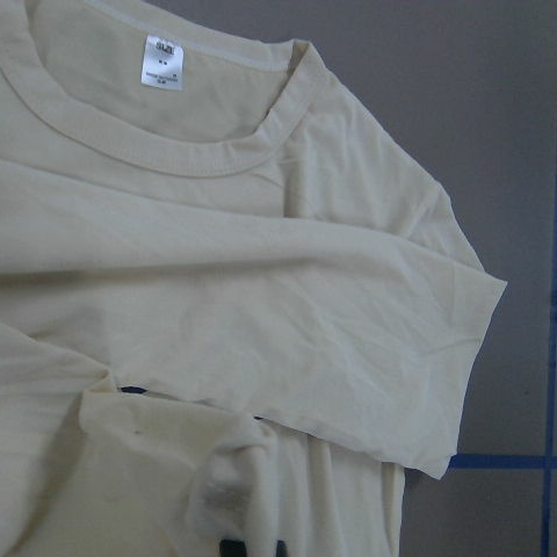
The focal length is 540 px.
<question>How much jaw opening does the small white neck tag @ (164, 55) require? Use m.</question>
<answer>0.02 metres</answer>
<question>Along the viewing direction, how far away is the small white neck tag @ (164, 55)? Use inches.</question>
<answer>11 inches</answer>
